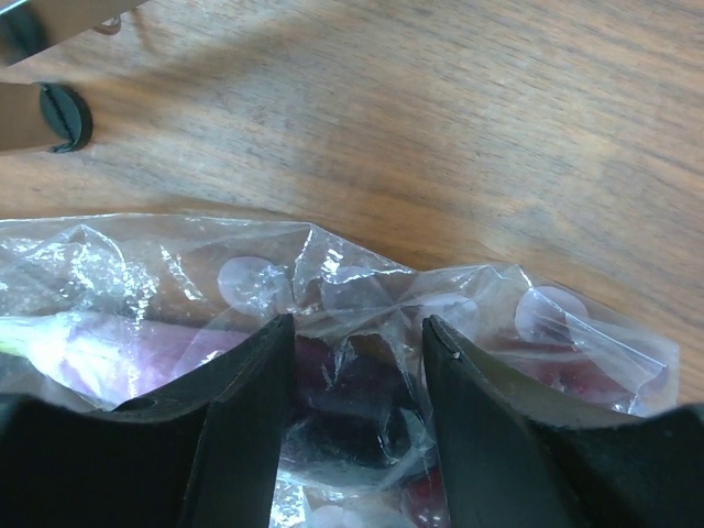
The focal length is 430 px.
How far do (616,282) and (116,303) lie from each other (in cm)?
19.1

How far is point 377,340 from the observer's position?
6.45 inches

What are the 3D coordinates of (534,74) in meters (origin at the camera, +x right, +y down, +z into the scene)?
(0.055, -0.062, 0.136)

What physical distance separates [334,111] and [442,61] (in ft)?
0.125

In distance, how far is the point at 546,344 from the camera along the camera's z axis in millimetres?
164

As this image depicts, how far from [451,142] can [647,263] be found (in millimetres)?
84

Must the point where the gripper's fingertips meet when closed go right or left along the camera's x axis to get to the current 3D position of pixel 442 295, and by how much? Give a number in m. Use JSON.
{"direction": "right", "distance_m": 0.032}

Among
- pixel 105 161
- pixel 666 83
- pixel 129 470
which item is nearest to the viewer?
pixel 129 470

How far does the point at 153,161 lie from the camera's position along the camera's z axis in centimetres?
15.6

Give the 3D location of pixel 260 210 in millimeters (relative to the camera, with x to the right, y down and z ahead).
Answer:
(-37, -22, 159)

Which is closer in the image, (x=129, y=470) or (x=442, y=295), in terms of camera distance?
(x=129, y=470)

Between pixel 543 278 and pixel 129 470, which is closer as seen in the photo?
pixel 129 470

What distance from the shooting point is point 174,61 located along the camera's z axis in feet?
0.471

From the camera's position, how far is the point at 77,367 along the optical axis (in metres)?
0.164

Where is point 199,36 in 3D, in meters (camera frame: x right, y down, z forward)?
(-0.053, -0.077, 0.140)

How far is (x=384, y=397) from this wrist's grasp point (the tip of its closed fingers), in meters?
0.035

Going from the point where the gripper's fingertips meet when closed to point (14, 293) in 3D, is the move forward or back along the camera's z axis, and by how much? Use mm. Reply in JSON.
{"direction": "forward", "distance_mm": 21}

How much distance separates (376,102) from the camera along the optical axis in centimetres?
14.3

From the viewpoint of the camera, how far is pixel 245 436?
87mm

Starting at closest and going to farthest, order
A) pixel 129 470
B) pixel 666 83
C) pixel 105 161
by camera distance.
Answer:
1. pixel 129 470
2. pixel 666 83
3. pixel 105 161

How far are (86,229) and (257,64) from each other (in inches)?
3.62

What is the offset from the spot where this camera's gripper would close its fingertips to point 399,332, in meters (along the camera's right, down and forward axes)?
(0.016, 0.005, 0.014)

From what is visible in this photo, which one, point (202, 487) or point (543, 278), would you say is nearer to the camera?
point (202, 487)

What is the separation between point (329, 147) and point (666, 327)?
0.467 ft

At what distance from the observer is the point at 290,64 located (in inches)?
5.55

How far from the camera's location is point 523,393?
0.079 metres

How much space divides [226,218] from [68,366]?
0.274 feet
